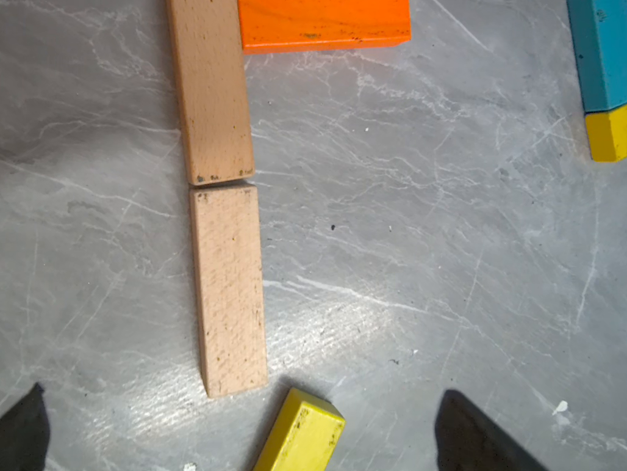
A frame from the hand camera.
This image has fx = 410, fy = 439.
the surface at (x=383, y=370) depth from viewpoint - 247 mm.
larger camera distance the orange block at (x=322, y=12) or the surface at (x=396, y=93) - The surface at (x=396, y=93).
closest between the surface at (x=450, y=398) and the surface at (x=176, y=448) - The surface at (x=450, y=398).
line length the surface at (x=388, y=368) to the orange block at (x=322, y=12) - 179 mm.
the surface at (x=388, y=368) camera depth - 248 mm.
the surface at (x=490, y=34)–the surface at (x=383, y=370) distance - 188 mm.
the surface at (x=560, y=243) z-depth - 292 mm.
